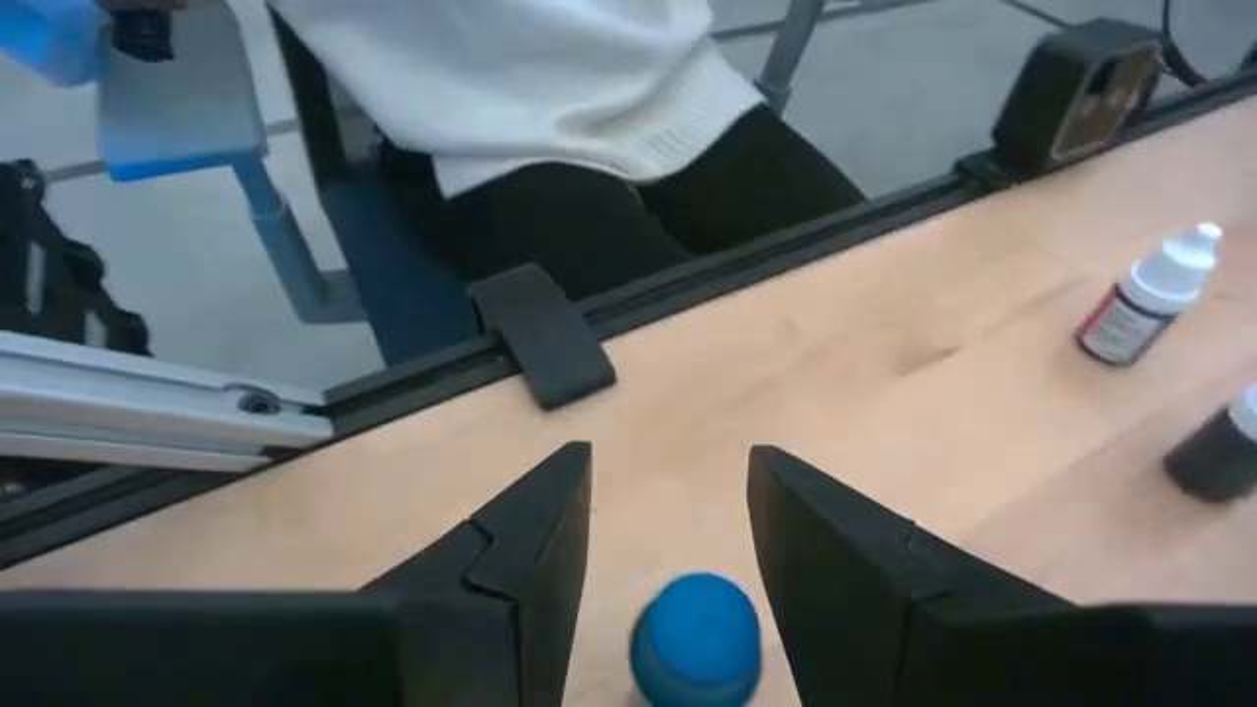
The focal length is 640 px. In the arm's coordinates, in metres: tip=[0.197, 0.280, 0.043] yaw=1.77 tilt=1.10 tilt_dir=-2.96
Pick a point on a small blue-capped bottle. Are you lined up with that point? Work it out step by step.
Small blue-capped bottle: pixel (696, 658)
Going straight down, the gripper lands at: (662, 601)
Gap right in the picture ≈ -0.001 m
Gap up in the picture ≈ -0.032 m
Picture right, in the arm's axes = (cos(yaw), sin(yaw)) = (cos(1.77), sin(1.77)) = (-0.198, 0.980)
Picture up, in the arm's axes = (-sin(yaw), cos(yaw)) = (-0.980, -0.198)
Move = gap right × picture right + gap up × picture up = -0.001 × (-0.198, 0.980) + (-0.032) × (-0.980, -0.198) = (0.032, 0.005) m
Target = tip + move = (0.197, 0.280) + (0.032, 0.005) = (0.229, 0.285) m
Distance to move = √(0.032² + 0.005²) = 0.032 m
Lined up (within 0.02 m)? 0.032 ≥ 0.02, so no
